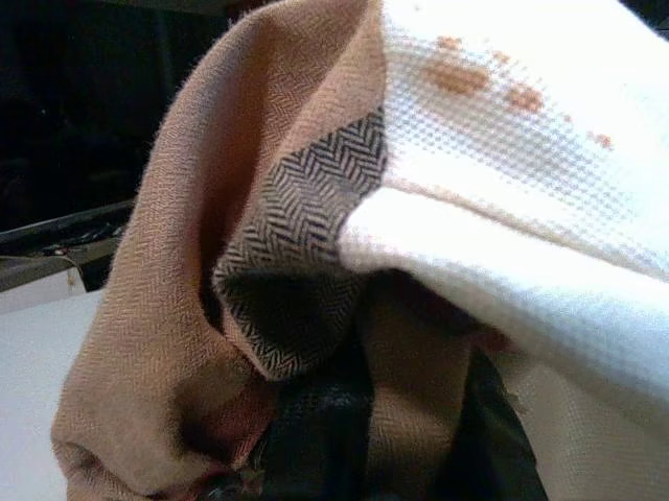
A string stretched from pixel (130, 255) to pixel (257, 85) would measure 1.3 inches.
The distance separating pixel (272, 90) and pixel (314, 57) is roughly 0.3 inches.
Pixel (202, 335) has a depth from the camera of 2.6 inches.
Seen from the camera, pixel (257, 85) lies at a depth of 2.5 inches.
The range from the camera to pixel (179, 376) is 2.6 inches.
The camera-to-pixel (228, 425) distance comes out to 3.0 inches.
